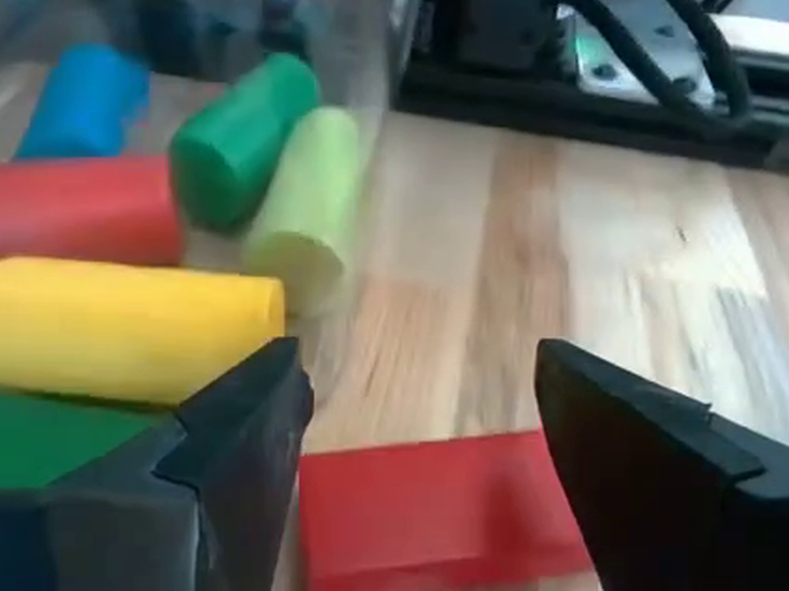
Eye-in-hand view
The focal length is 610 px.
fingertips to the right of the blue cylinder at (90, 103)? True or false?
True
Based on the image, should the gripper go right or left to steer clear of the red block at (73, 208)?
right
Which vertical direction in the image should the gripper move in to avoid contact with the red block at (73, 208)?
down
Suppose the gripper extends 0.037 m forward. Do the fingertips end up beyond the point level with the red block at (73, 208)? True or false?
False
